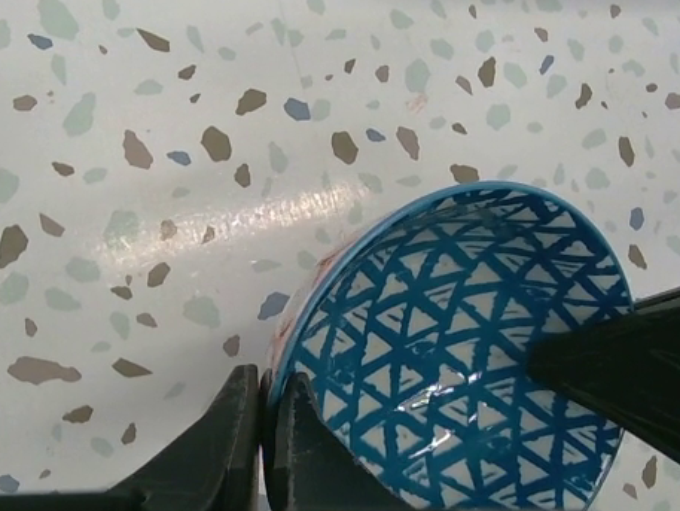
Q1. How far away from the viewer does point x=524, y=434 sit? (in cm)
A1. 19.0 cm

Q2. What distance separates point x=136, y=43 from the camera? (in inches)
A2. 11.5 in

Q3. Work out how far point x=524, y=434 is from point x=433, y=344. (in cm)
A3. 4.1 cm

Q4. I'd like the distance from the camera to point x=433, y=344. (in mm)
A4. 193 mm

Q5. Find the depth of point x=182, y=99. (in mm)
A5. 297 mm

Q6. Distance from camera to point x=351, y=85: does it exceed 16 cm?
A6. yep

